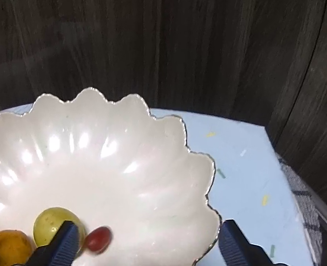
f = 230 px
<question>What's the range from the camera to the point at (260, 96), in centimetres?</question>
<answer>36.4 cm</answer>
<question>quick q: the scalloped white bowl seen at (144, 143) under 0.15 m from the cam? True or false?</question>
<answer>false</answer>
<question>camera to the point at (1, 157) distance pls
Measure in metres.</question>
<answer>0.231 m</answer>
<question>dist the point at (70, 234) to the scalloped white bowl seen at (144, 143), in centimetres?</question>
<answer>16.9 cm</answer>
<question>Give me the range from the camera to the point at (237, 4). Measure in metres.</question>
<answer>0.329 m</answer>
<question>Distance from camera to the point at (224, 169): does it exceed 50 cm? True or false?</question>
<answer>false</answer>
